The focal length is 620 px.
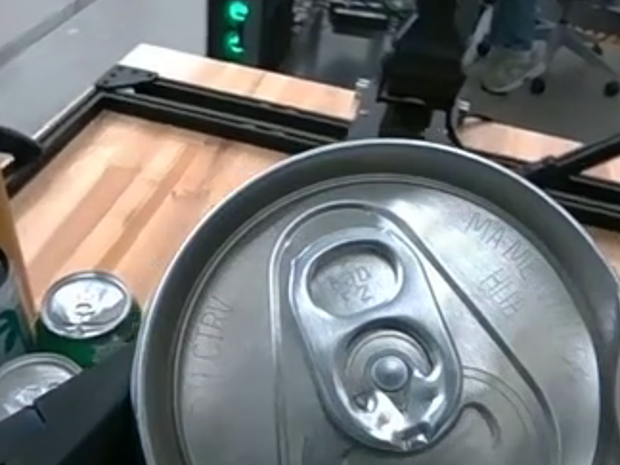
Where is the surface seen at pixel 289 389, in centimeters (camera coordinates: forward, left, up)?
(7.4, 0.2, -1.9)

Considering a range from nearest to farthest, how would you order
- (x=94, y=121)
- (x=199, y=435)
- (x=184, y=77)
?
(x=199, y=435) < (x=94, y=121) < (x=184, y=77)

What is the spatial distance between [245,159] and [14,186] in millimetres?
250

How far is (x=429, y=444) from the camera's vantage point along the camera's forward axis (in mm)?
71

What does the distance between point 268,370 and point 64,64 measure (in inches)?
112.00

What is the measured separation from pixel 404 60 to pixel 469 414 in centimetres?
60.4

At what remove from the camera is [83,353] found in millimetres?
355

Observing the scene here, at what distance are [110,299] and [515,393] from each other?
337 mm

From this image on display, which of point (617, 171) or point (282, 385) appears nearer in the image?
point (282, 385)

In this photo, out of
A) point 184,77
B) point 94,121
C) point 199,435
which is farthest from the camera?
point 184,77

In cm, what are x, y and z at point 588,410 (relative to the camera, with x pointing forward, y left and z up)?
(7.5, -3.4, -2.2)

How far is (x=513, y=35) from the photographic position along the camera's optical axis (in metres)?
2.955

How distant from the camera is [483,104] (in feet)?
9.032

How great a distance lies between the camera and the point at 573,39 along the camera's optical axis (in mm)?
3123

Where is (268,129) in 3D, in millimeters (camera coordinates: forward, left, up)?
(760, 50, 126)

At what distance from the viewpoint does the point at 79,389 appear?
0.078m

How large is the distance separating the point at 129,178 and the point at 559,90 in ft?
8.953

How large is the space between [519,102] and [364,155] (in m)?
2.950

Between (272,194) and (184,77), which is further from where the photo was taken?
(184,77)

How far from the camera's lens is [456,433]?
0.072 metres

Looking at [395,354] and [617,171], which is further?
[617,171]

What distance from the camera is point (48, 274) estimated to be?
1.830ft

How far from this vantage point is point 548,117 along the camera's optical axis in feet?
8.987
